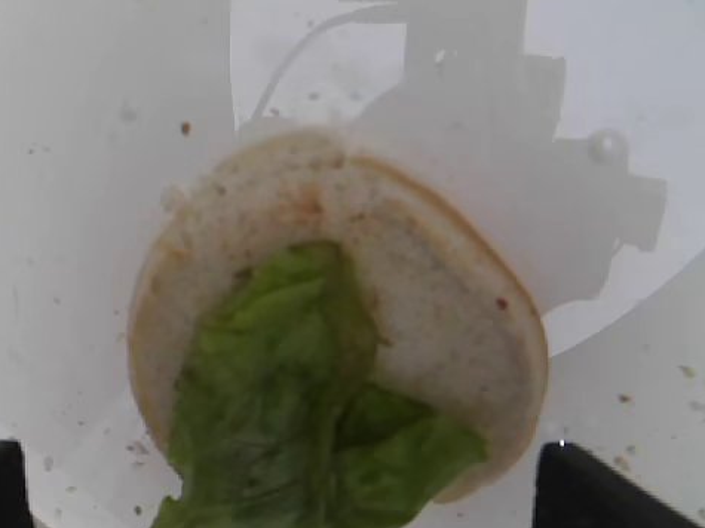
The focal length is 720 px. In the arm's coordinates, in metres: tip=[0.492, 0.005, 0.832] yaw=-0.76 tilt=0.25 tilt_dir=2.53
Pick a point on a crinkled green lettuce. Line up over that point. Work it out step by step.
Crinkled green lettuce: at (276, 411)
Where the gripper would land: (314, 412)
Offset right in the picture ≈ -0.007 m
Offset up in the picture ≈ 0.000 m
Picture right, in the arm's axes = (cos(yaw), sin(yaw)) = (cos(-0.76), sin(-0.76)) = (0.725, -0.689)
Picture up, in the arm's axes = (-sin(yaw), cos(yaw)) = (0.689, 0.725)
Move = offset right × picture right + offset up × picture up = -0.007 × (0.725, -0.689) + 0.000 × (0.689, 0.725) = (-0.005, 0.005) m
New position = tip + move = (0.492, 0.005) + (-0.005, 0.005) = (0.487, 0.010) m
Length of the move = √((-0.005)² + 0.005²) = 0.007 m
Lined up before moving (within 0.02 m)? 0.007 < 0.02, so yes
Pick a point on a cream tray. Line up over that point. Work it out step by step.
Cream tray: at (28, 143)
Where the gripper would land: (314, 412)
Offset right in the picture ≈ -0.069 m
Offset up in the picture ≈ 0.045 m
Picture right, in the arm's axes = (cos(yaw), sin(yaw)) = (cos(-0.76), sin(-0.76)) = (0.725, -0.689)
Picture up, in the arm's axes = (-sin(yaw), cos(yaw)) = (0.689, 0.725)
Move = offset right × picture right + offset up × picture up = -0.069 × (0.725, -0.689) + 0.045 × (0.689, 0.725) = (-0.019, 0.080) m
New position = tip + move = (0.492, 0.005) + (-0.019, 0.080) = (0.473, 0.085) m
Length of the move = √((-0.019)² + 0.080²) = 0.082 m
Lined up before moving (within 0.02 m)? 0.082 ≥ 0.02, so no
